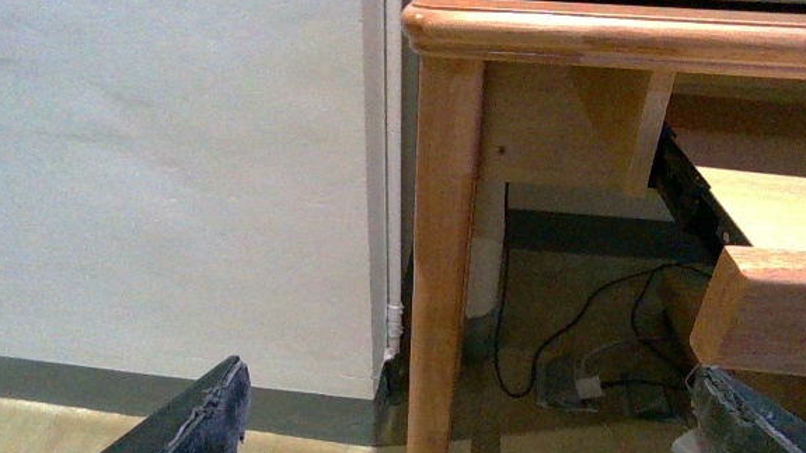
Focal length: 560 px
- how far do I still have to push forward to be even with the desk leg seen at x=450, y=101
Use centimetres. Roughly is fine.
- about 26 cm
